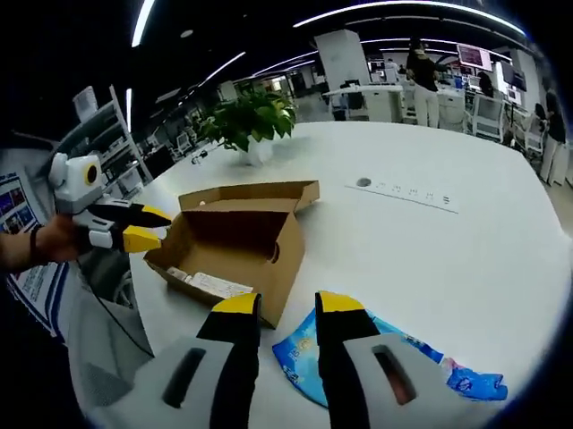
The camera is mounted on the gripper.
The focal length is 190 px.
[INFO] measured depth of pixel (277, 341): 21.2 centimetres.
